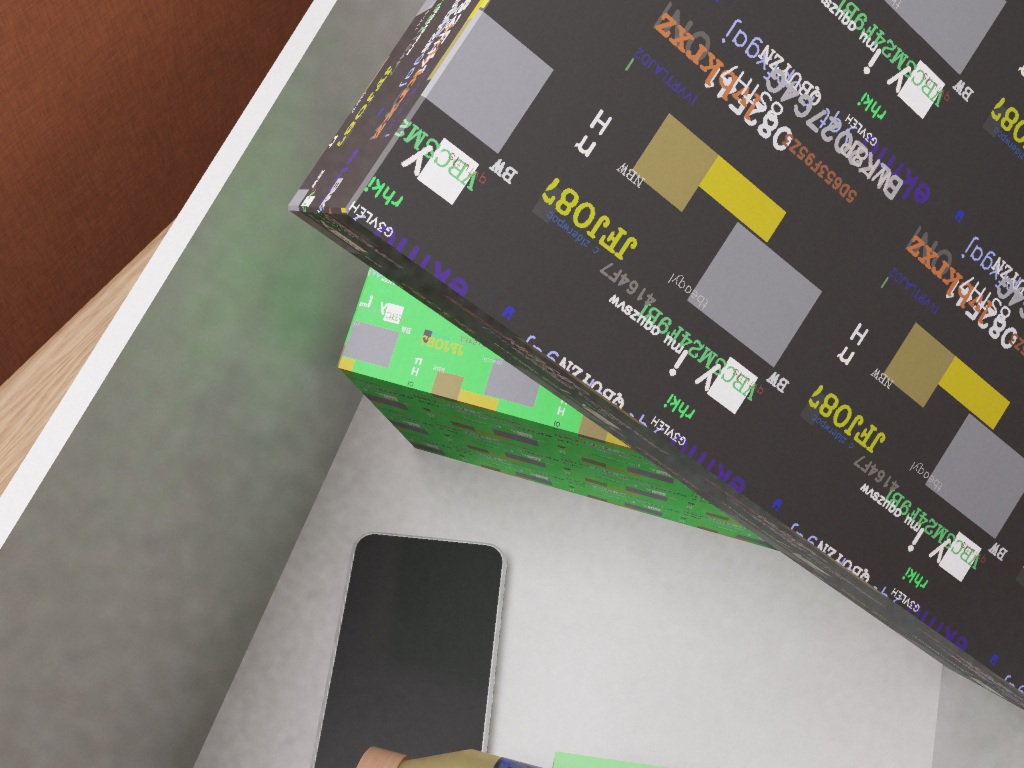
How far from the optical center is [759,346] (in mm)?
234

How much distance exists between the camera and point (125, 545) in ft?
1.162

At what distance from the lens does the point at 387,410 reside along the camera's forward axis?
1.524ft

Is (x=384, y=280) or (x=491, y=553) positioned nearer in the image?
(x=384, y=280)

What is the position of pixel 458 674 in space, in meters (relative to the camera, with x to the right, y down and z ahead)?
(-0.022, 0.121, 0.487)

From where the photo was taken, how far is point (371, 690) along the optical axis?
1.581 feet

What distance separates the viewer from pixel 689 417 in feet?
0.758

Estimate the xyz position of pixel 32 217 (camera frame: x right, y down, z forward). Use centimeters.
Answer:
(-26.6, -9.2, 65.1)

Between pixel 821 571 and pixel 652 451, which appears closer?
pixel 652 451

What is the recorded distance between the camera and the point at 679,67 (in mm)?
219

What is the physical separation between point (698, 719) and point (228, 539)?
0.206 m

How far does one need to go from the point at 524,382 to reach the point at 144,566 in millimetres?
136

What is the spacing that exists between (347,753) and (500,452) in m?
0.135

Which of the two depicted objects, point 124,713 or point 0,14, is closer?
point 124,713

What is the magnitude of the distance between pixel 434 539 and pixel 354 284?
118 millimetres

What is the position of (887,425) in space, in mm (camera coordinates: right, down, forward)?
(79, 9, 247)

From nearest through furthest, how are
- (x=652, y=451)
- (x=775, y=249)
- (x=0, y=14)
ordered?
1. (x=775, y=249)
2. (x=652, y=451)
3. (x=0, y=14)

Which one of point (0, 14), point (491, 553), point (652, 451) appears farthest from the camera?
point (0, 14)

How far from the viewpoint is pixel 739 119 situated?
225 millimetres

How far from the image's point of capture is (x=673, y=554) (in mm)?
529

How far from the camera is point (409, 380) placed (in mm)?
398

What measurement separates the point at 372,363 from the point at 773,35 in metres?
0.210

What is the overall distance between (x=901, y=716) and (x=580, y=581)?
0.145 metres
